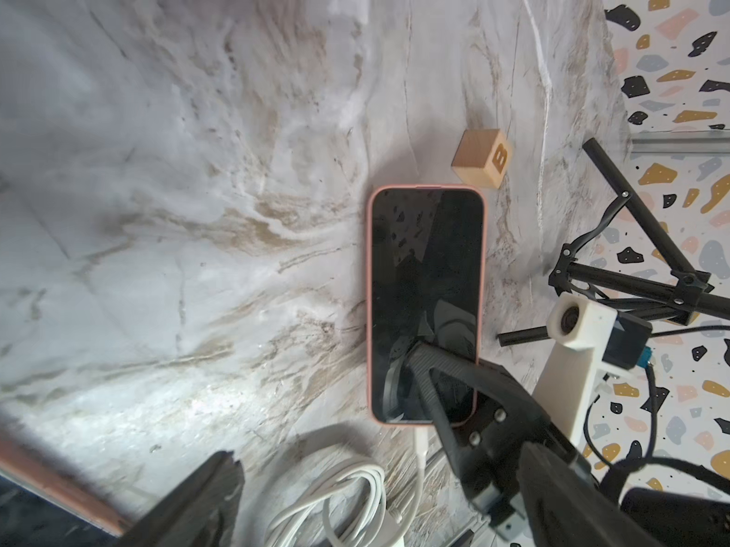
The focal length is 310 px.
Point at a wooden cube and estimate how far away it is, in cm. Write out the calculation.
Pixel: (483, 156)
Opposite edges: (458, 147), (507, 166)
Apparent size = √((507 - 458)² + (166 - 147)²) = 53 px
True size ≈ 4.0 cm
Distance = focal length × true size / apparent size = 310 × 4.0 / 53 = 23.4 cm
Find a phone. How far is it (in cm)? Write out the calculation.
Pixel: (427, 225)
Opposite edges: (367, 304), (481, 304)
Apparent size = 481 - 367 = 114 px
True size ≈ 7.4 cm
Distance = focal length × true size / apparent size = 310 × 7.4 / 114 = 20.1 cm
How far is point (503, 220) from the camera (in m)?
0.323
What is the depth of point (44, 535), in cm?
12.0
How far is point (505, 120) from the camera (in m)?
0.273
